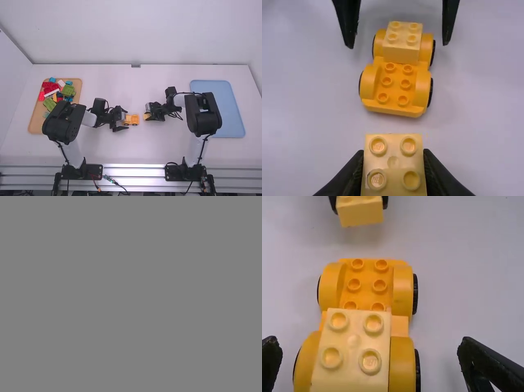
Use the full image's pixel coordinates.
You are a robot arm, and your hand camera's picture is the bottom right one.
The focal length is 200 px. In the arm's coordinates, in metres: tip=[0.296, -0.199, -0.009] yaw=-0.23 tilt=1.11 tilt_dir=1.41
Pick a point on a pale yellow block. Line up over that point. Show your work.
Pale yellow block: at (354, 350)
Where the gripper would land: (368, 347)
Offset right in the image ≈ -0.005 m
Offset up in the image ≈ -0.004 m
Image right, in the arm's axes = (cos(yaw), sin(yaw)) = (cos(-0.23), sin(-0.23)) = (0.974, -0.228)
Image up, in the arm's axes = (-sin(yaw), cos(yaw)) = (0.228, 0.974)
Move = offset right × image right + offset up × image up = -0.005 × (0.974, -0.228) + (-0.004) × (0.228, 0.974) = (-0.006, -0.003) m
Goal = tip + move = (0.296, -0.199) + (-0.006, -0.003) = (0.290, -0.202) m
Distance to move = √((-0.006)² + (-0.003)²) = 0.007 m
Lined up to begin with (within 0.02 m)? 0.007 < 0.02, so yes
